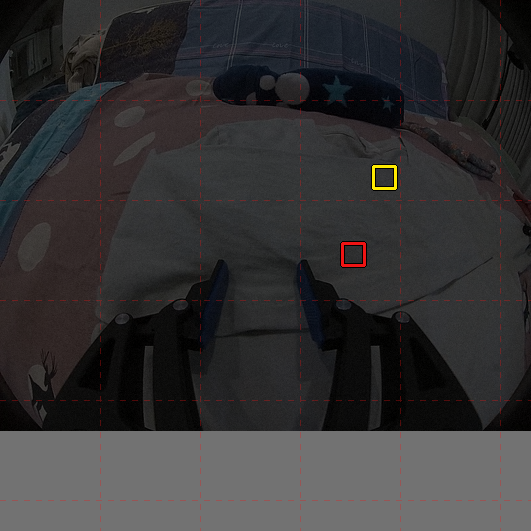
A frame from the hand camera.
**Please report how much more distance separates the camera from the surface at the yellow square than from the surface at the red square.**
5.3 cm

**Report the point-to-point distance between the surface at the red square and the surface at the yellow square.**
10.4 cm

